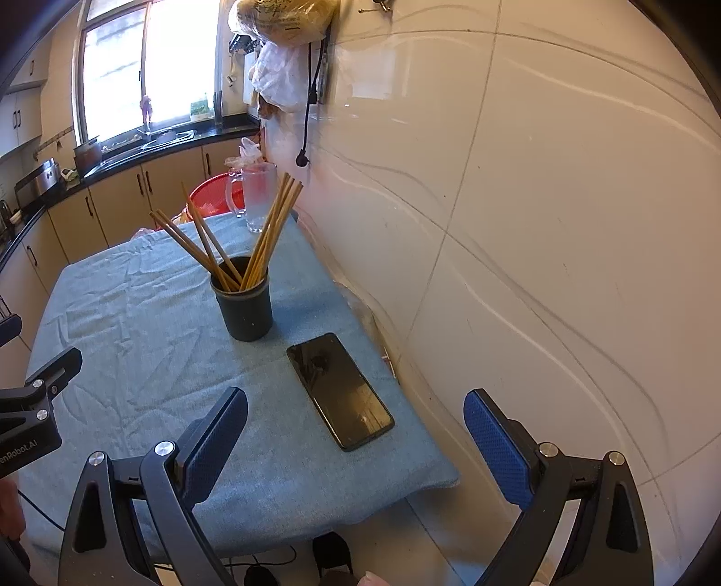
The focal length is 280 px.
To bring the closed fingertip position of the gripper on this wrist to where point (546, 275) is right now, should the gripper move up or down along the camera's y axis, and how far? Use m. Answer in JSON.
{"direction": "up", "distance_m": 0.077}

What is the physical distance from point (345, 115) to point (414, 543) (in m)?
1.28

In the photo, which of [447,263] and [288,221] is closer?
[447,263]

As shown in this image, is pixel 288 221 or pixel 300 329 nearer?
pixel 300 329

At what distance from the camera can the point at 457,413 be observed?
18.02 inches

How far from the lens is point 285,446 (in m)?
0.29

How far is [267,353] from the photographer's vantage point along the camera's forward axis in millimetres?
381

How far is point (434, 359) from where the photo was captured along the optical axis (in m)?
0.49

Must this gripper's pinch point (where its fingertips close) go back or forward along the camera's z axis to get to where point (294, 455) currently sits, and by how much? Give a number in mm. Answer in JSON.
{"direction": "forward", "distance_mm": 157}

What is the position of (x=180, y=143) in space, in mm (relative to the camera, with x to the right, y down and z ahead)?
(-949, -920, 1070)

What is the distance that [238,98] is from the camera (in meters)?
1.36

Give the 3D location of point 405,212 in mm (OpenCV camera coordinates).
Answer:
(86, -168, 442)

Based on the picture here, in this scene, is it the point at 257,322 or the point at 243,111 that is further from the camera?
the point at 243,111

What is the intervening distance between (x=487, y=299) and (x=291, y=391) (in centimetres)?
28.6

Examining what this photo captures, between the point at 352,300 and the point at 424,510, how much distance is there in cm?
71.6

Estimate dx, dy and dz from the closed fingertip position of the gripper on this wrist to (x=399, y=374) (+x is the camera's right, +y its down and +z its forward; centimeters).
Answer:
(10.2, 10.8, 50.0)

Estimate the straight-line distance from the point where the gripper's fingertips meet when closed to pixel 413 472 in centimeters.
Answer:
23.1

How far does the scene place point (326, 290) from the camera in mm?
484

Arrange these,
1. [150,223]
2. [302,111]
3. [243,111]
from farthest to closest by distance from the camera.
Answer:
1. [243,111]
2. [150,223]
3. [302,111]

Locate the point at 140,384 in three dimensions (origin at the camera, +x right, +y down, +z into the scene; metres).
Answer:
(-0.316, 0.106, 0.308)

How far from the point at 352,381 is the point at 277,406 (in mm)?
104

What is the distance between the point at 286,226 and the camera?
618 millimetres

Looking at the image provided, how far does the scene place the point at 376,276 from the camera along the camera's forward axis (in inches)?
23.34

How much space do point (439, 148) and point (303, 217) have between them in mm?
687

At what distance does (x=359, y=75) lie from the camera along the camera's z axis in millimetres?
395

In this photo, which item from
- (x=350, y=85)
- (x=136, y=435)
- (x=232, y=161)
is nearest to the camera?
(x=136, y=435)

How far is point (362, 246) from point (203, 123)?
5.712 feet
